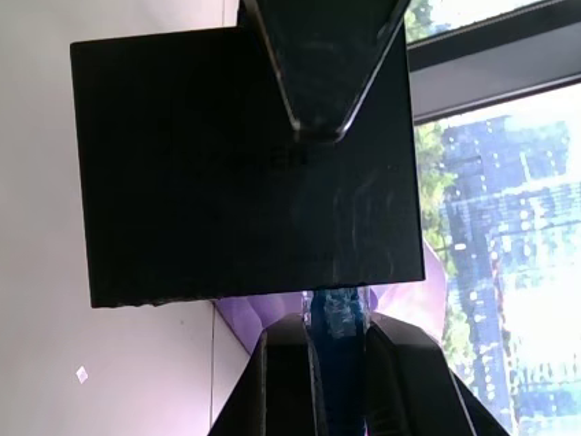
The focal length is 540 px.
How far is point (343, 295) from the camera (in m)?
0.089
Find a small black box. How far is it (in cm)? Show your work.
Pixel: (207, 206)
Endpoints: (82, 175), (413, 147)
Size in pixels = √((413 - 82)² + (175 - 147)²) = 332 px
True size ≈ 5.0 cm
Depth = focal length · true size / size in pixels = 540 · 5.0 / 332 = 8.1 cm
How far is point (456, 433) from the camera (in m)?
0.065
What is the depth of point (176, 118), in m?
0.081
